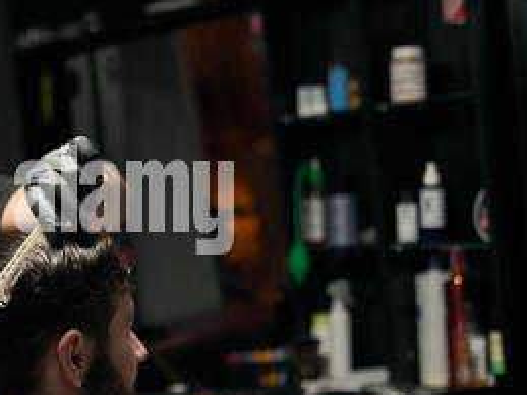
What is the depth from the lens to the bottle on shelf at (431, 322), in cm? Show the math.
Edges: (431, 257), (435, 389)
True size parallel to the image plane ≈ 38.6 cm
Size in the image = sqrt((435 - 431)^2 + (389 - 257)^2) = 132 px
Focal length ≈ 960 px
Depth = focal length * true size / size in the image = 960 * 38.6 / 132 = 280.7 cm
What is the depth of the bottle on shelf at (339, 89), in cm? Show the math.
Edges: (337, 62), (338, 111)
True size parallel to the image plane ≈ 15.5 cm
Size in the image = sqrt((338 - 337)^2 + (111 - 62)^2) = 49 px
Depth = focal length * true size / size in the image = 960 * 15.5 / 49 = 303.7 cm
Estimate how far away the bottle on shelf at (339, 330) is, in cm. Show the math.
Edges: (339, 279), (340, 380)
True size parallel to the image plane ≈ 31.7 cm
Size in the image = sqrt((340 - 339)^2 + (380 - 279)^2) = 101 px
Depth = focal length * true size / size in the image = 960 * 31.7 / 101 = 301.3 cm
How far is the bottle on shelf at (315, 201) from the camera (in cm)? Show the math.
Edges: (313, 158), (313, 245)
True size parallel to the image plane ≈ 28.1 cm
Size in the image = 245 - 158 = 87 px
Depth = focal length * true size / size in the image = 960 * 28.1 / 87 = 310.1 cm
